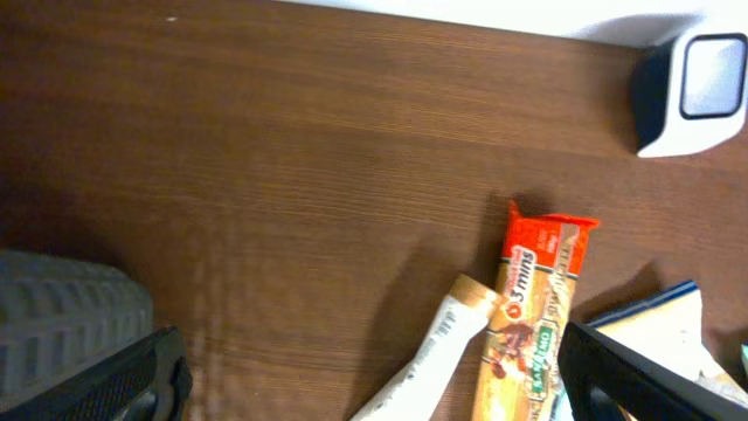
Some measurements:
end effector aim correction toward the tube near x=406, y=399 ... Right by 31 mm and down by 260 mm
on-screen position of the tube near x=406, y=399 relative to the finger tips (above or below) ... Below
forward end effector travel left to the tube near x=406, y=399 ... 184 mm
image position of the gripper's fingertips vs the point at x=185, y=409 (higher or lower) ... Higher
